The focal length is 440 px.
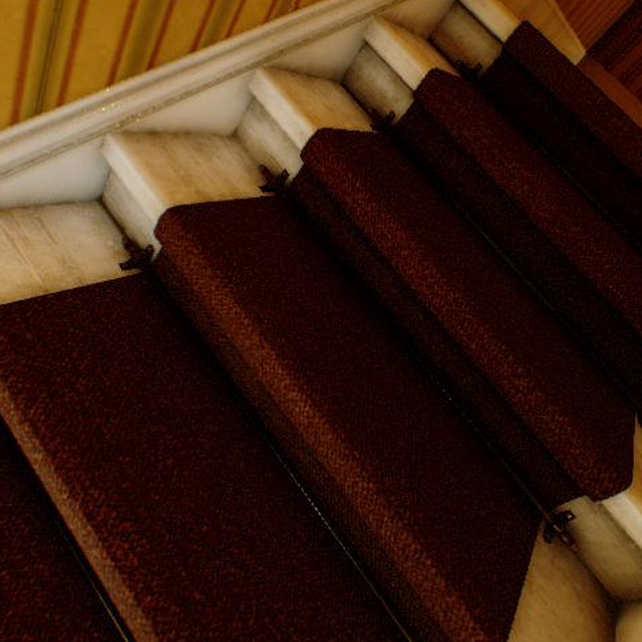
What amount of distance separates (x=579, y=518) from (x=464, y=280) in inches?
24.8

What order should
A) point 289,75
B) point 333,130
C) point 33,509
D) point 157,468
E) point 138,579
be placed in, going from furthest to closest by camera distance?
point 289,75 > point 333,130 > point 33,509 > point 157,468 > point 138,579

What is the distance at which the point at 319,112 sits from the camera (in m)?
1.16

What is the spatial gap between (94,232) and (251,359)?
56 centimetres

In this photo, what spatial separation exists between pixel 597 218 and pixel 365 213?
0.74 meters

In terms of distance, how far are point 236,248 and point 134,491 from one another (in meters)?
0.52

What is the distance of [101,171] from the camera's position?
1.12m

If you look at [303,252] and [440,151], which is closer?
[303,252]

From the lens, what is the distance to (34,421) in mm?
845

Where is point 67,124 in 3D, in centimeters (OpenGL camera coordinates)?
(-53, 42, -96)

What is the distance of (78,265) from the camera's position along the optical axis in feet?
3.52

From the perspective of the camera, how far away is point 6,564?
0.91 m

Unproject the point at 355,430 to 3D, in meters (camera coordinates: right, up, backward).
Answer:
(0.07, -0.22, -0.89)

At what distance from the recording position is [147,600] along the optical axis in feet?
2.57

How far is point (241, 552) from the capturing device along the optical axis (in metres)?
0.89

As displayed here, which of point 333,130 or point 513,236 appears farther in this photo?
point 513,236

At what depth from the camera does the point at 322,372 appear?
0.93 metres

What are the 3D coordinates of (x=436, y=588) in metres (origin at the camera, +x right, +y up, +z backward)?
(0.22, -0.49, -0.82)

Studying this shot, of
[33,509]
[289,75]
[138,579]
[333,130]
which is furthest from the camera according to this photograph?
[289,75]

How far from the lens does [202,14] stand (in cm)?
92

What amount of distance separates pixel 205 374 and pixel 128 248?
381 mm

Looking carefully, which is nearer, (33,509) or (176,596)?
(176,596)

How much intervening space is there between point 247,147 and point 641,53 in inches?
120
